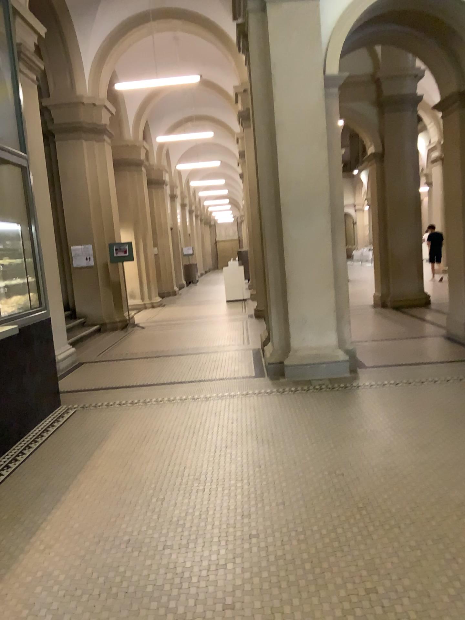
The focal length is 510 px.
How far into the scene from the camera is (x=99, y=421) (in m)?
4.57

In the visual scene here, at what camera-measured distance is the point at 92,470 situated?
356 centimetres

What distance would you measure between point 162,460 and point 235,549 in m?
1.27

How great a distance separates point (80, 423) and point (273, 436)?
177 centimetres

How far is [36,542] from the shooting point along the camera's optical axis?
8.82ft

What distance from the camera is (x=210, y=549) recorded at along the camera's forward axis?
98.3 inches

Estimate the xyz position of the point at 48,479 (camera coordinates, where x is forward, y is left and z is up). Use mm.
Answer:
(3465, 1246, -1154)

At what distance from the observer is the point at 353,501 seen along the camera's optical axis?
9.30ft

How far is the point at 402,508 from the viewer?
271 centimetres

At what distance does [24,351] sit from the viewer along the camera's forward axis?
4.61 m

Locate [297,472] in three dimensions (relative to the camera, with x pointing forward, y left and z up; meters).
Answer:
(3.27, -0.41, -1.04)

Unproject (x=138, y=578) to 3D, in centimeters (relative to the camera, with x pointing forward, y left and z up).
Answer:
(232, 43, -122)

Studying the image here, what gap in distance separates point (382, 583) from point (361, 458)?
128cm

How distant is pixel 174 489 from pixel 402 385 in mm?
2714

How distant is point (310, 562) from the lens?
7.66 ft

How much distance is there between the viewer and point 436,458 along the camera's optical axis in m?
3.29
